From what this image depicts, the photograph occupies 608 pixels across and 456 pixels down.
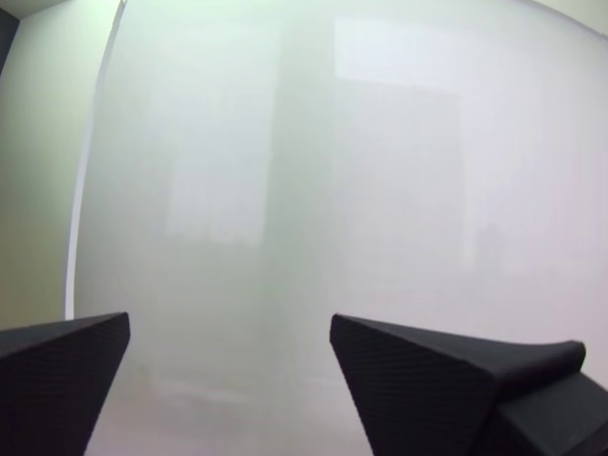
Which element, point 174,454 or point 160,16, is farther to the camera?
point 160,16

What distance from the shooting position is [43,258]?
0.72 meters

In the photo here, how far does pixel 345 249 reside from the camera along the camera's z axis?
0.67m

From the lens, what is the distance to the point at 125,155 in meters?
0.71

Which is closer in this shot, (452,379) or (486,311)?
(452,379)

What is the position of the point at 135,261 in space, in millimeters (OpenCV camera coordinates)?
(-371, 76, 692)

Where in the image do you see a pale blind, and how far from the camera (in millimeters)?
[272,209], 683 millimeters

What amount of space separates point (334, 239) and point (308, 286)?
4.08 inches

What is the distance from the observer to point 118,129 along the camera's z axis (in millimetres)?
722

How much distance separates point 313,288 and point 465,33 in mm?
717

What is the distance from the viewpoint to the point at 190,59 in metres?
0.72

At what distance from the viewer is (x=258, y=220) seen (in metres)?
0.68

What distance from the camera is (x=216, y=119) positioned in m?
0.70

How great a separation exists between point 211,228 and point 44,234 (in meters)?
0.49

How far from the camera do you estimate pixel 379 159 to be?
678 millimetres

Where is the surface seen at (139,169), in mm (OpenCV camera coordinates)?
(-370, -138, 710)

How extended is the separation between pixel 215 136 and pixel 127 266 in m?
0.35

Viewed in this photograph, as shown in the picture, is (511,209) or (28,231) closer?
(511,209)
